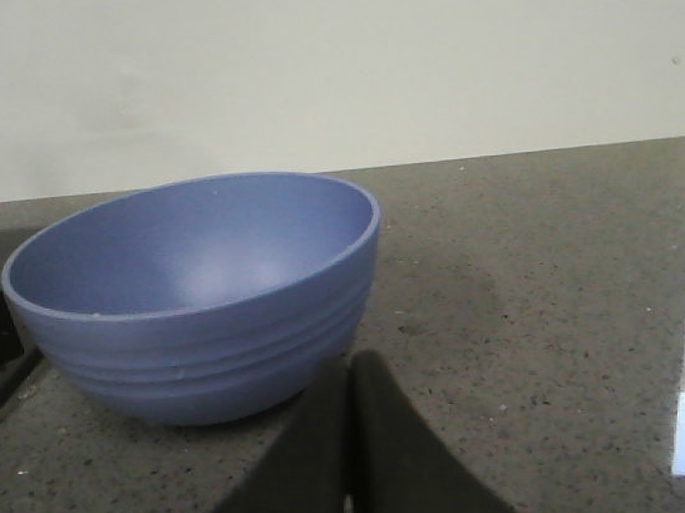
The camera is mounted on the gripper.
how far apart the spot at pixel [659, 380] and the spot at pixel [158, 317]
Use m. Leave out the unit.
0.196
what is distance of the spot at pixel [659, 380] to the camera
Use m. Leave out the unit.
0.250
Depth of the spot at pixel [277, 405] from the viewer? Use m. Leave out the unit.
0.260
